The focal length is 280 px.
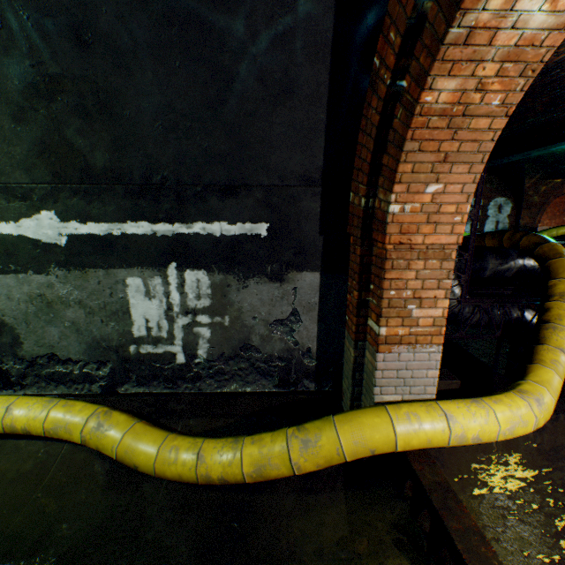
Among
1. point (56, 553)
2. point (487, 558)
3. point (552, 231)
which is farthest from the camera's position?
point (552, 231)

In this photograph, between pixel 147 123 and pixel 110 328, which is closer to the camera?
pixel 147 123

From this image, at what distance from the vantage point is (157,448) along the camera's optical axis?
2.88 metres

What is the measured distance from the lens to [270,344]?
3514mm

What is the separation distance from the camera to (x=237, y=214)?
309 cm

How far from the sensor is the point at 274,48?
2.23 meters

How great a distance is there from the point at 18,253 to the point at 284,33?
11.5 feet

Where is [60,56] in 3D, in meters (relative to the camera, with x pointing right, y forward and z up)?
(-1.77, 2.25, 1.80)

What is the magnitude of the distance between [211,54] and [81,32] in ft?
3.14

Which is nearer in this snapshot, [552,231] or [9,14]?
[9,14]

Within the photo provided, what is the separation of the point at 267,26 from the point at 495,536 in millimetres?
4670

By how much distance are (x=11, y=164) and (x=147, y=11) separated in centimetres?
206

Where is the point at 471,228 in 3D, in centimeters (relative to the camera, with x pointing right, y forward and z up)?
(285, 425, 82)

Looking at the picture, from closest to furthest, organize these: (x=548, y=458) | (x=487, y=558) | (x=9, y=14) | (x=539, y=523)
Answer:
1. (x=487, y=558)
2. (x=9, y=14)
3. (x=539, y=523)
4. (x=548, y=458)

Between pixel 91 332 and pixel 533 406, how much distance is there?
4.94 meters

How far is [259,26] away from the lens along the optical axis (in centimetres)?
211

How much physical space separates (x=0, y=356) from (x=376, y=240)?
4.60 metres

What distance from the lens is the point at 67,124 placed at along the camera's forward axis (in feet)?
8.59

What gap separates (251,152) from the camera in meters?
2.80

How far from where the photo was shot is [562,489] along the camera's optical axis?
2.93 meters

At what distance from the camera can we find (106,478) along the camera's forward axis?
3.00 m

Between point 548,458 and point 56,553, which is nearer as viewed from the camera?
point 56,553

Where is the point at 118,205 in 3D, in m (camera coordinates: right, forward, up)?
(-1.75, 3.02, 0.83)
